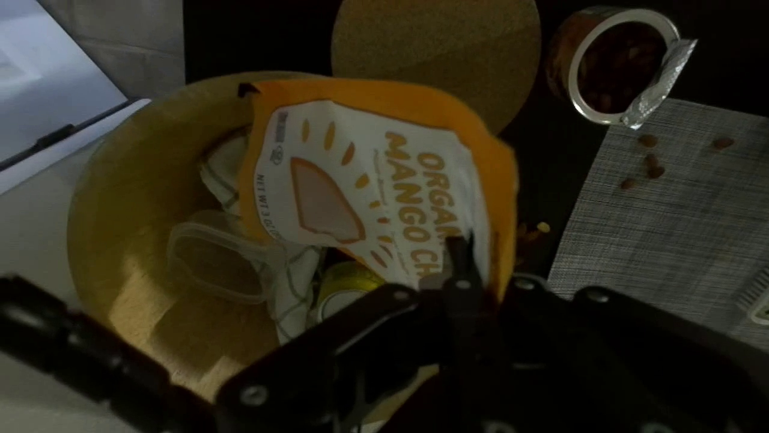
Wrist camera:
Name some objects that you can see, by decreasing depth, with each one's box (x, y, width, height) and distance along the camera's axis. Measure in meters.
1. gray woven placemat: [549, 100, 220, 251], 0.476 m
2. round cork mat: [331, 0, 210, 134], 0.388 m
3. open can of nuts: [546, 6, 149, 121], 0.369 m
4. clear plastic container: [167, 210, 120, 94], 0.368 m
5. white striped cloth: [200, 131, 123, 213], 0.357 m
6. yellow can: [315, 261, 70, 61], 0.321 m
7. round cork mat: [68, 72, 244, 327], 0.306 m

